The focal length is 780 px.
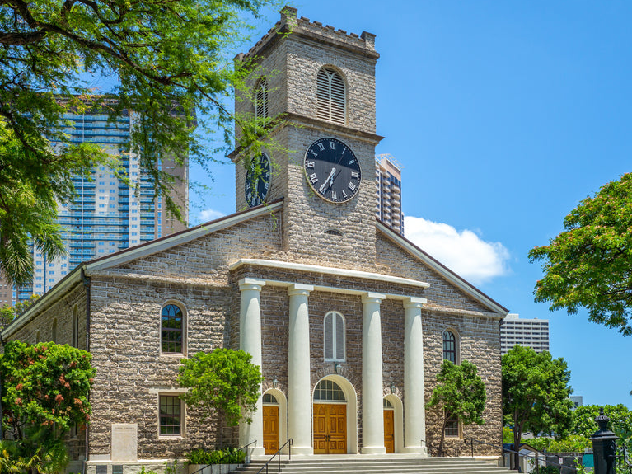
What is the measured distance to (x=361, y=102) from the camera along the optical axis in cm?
3234

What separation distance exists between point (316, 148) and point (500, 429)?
14.2 metres

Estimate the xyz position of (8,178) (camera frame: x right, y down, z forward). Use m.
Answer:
(-6.25, -1.19, 15.90)

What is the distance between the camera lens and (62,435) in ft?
80.6

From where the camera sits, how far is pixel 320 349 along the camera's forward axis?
95.5ft

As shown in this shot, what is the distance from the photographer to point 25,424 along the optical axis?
24172 millimetres

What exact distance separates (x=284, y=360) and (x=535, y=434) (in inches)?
583

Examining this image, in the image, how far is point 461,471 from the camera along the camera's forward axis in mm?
28239

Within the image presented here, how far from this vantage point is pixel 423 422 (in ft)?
98.8

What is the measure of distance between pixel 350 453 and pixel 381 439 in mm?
1423

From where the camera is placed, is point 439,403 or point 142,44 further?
point 439,403

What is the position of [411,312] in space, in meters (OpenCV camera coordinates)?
(3.83, 3.00, 31.00)

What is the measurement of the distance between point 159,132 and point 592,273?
34.1 ft

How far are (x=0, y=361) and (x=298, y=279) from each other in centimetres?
1036

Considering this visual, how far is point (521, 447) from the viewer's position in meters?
39.4

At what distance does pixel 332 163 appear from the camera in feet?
102

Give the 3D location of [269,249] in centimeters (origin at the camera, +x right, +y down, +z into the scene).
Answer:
(-174, 47, 2927)

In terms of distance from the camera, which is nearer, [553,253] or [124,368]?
[553,253]

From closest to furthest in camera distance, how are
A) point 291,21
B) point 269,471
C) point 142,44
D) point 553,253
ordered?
point 142,44
point 553,253
point 269,471
point 291,21

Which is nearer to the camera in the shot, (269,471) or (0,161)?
(0,161)

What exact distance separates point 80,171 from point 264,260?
12889mm

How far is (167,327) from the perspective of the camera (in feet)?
88.2

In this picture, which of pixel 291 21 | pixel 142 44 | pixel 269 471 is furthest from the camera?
pixel 291 21
